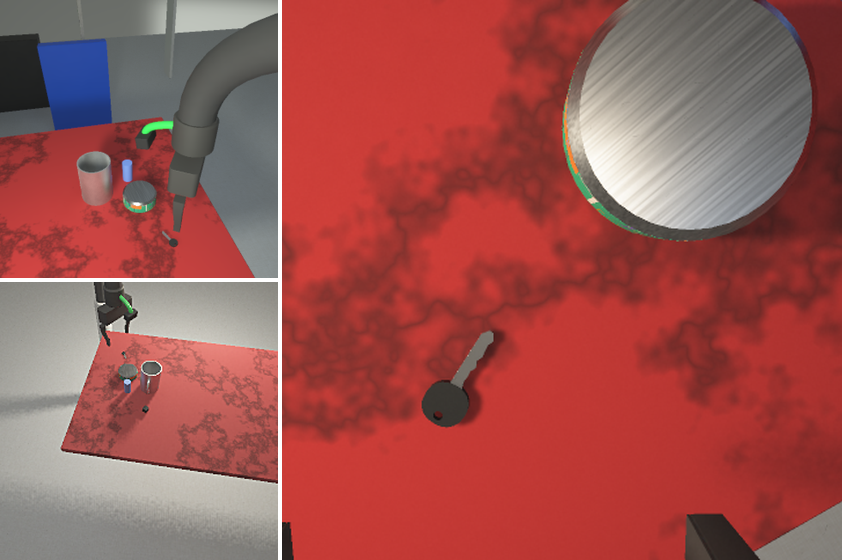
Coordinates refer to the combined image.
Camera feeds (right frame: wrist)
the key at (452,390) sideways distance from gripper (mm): 20 left
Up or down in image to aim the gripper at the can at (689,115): up
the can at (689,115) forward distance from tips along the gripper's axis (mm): 57
